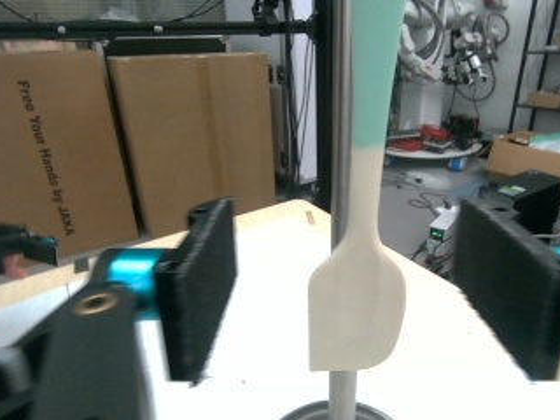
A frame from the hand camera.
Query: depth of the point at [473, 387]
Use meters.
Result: The distance between the camera and the point at [473, 387] comes out to 0.349 metres.
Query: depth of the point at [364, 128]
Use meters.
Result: The distance between the camera and the point at [364, 128] comes out to 0.118 metres.
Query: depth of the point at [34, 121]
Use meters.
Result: The distance between the camera and the point at [34, 121] comes out to 1.779 metres.
